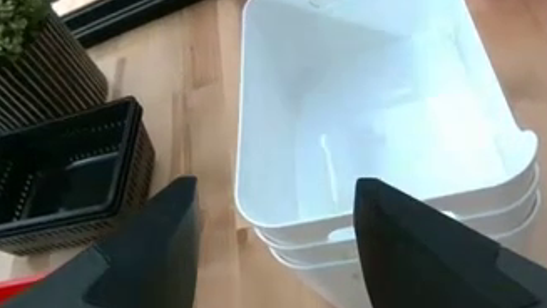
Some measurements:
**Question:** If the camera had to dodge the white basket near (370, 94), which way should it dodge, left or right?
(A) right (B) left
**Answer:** B

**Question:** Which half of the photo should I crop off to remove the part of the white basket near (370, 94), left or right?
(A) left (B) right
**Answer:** B

